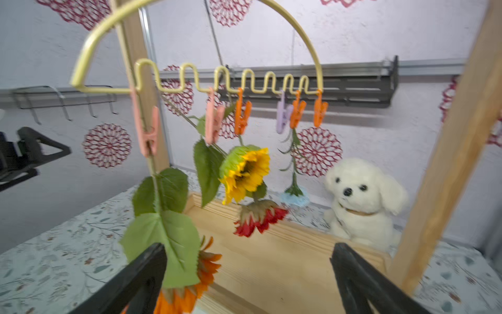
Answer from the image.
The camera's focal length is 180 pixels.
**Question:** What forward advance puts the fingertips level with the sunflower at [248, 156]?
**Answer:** Around 0.146 m to go.

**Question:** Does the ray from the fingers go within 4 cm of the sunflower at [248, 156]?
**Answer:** Yes

